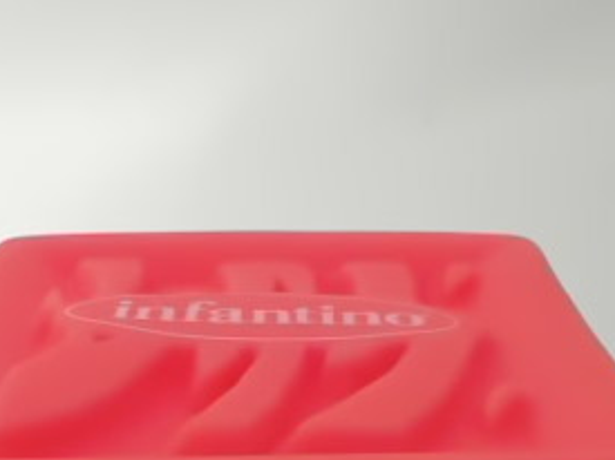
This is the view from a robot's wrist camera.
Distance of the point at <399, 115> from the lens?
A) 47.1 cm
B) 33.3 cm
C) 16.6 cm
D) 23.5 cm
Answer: D
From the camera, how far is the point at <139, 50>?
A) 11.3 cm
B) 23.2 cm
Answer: B
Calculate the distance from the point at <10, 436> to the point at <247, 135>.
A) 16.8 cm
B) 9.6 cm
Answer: A
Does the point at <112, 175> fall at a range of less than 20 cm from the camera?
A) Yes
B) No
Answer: B
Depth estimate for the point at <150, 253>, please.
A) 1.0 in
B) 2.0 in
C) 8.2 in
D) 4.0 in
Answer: D
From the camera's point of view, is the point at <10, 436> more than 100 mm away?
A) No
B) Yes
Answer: A
